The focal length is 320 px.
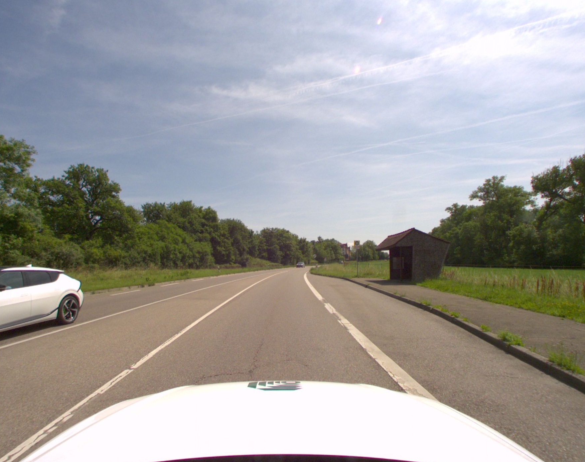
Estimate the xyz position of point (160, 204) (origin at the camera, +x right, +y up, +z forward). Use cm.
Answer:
(-2124, 416, 5081)

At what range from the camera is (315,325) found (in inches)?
300

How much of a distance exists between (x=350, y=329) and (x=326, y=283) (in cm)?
1616

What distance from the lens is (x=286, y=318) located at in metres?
8.65

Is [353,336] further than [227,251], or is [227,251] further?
[227,251]

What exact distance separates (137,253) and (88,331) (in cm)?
3088

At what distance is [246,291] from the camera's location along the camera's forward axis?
55.1 ft

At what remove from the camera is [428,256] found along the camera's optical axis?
18900 millimetres

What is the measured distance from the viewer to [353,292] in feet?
52.0

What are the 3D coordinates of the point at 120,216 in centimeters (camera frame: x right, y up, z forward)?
(-1774, 150, 3221)

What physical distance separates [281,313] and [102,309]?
20.8ft

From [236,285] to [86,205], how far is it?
21890mm

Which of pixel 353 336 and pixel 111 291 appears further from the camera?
pixel 111 291

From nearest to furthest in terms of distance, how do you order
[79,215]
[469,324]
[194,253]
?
[469,324] → [79,215] → [194,253]

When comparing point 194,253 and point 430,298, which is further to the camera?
point 194,253

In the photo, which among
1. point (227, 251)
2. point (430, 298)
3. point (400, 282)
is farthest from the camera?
point (227, 251)

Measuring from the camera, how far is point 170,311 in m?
10.1

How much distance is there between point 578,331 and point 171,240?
42005 mm

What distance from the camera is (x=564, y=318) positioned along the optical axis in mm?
7708

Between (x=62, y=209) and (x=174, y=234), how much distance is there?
1407 cm

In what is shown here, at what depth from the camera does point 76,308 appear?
8243mm

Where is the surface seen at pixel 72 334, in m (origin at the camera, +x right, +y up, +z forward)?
(-4.90, -2.27, 6.68)

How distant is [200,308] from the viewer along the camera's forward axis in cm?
1063
